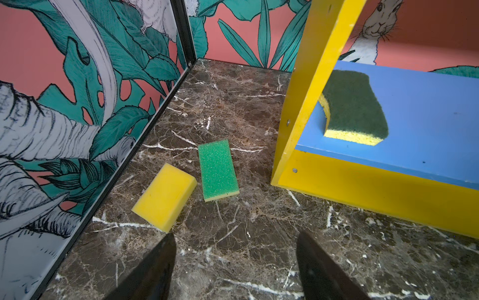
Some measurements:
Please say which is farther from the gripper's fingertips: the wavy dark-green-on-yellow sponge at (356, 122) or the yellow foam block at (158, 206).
The yellow foam block
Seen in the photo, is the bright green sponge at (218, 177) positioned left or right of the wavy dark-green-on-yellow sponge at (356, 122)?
Left
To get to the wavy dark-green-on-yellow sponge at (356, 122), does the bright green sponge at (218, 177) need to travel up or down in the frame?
Up
